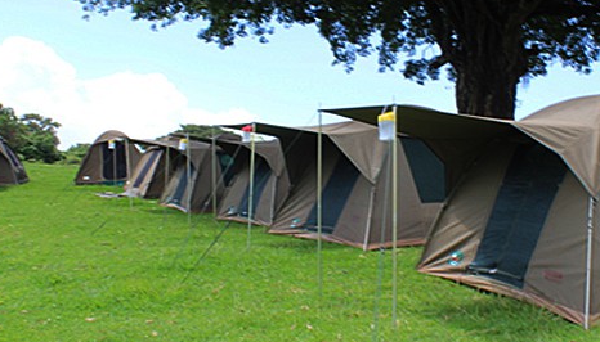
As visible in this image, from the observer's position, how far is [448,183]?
282 inches

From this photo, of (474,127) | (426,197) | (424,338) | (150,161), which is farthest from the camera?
(150,161)

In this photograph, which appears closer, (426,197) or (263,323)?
(263,323)

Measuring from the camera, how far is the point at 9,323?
537 centimetres

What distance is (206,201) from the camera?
15376mm

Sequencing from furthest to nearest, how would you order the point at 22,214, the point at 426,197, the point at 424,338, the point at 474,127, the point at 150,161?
the point at 150,161 → the point at 22,214 → the point at 426,197 → the point at 474,127 → the point at 424,338

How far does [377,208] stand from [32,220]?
7.00m

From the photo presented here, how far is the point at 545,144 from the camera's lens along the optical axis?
211 inches

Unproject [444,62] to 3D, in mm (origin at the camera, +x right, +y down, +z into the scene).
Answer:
(3281, -2462, 14084)

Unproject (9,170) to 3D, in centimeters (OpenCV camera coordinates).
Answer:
(-942, -4, 2103)

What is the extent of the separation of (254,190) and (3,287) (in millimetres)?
6452

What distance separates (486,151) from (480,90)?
17.0 ft

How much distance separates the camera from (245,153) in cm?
1355

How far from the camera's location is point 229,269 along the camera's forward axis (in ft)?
24.8

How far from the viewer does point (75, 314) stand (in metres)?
5.62

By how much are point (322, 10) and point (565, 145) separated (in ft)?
29.3

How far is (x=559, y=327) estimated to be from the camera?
4.96 meters

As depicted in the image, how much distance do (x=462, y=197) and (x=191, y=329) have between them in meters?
3.39

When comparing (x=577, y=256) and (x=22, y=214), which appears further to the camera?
(x=22, y=214)

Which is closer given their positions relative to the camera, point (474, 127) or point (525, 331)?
point (525, 331)

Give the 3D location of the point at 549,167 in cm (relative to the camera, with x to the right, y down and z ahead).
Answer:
(240, -3, 598)

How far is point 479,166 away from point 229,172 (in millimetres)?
8592

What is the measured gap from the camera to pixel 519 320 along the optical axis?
5159mm
